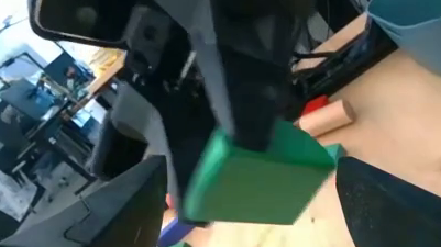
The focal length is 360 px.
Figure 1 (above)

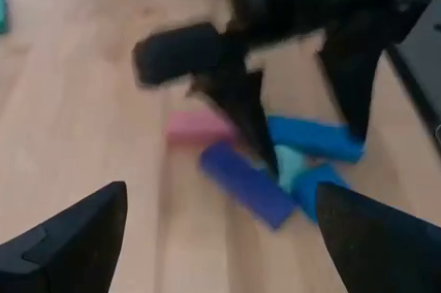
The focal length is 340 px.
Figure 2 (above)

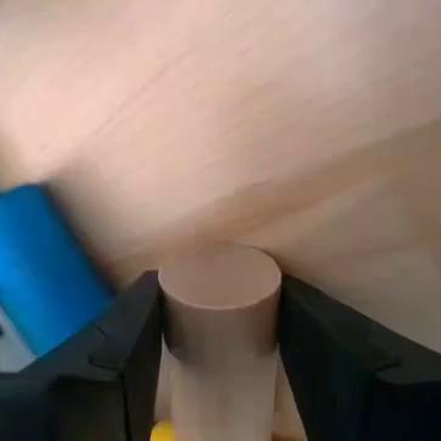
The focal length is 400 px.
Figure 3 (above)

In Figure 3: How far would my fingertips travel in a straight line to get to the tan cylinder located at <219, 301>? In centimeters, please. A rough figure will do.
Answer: 2 centimeters.
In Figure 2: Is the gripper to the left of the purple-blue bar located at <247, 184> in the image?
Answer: Yes.
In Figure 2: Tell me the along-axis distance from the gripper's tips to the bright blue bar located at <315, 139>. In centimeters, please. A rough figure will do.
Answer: Around 15 centimeters to go.
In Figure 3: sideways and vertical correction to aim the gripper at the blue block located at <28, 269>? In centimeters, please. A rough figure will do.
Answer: Translate 5 centimeters to the left and 0 centimeters up.
